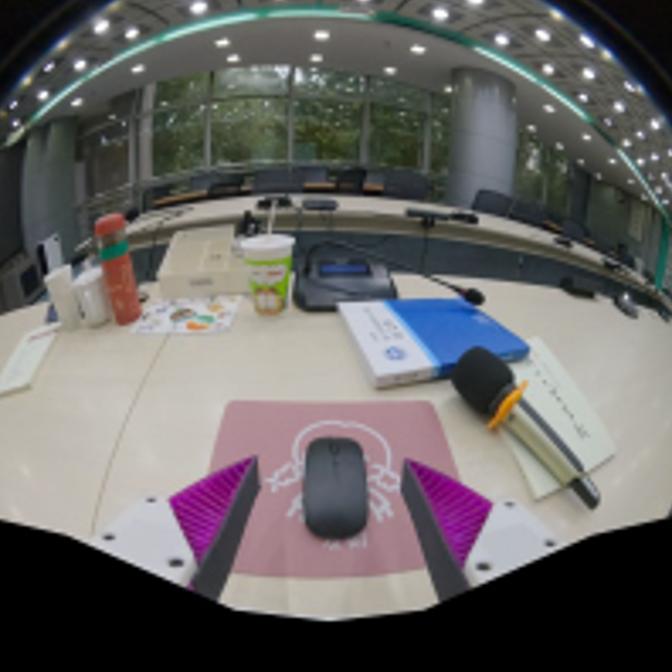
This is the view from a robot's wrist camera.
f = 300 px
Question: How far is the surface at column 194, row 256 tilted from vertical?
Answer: approx. 60°

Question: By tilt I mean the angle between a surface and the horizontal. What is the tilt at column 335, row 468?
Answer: approx. 5°

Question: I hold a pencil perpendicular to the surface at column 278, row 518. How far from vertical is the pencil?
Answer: approx. 0°

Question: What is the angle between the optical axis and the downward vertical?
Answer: approx. 57°

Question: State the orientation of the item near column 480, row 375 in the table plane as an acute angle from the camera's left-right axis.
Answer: approx. 46°

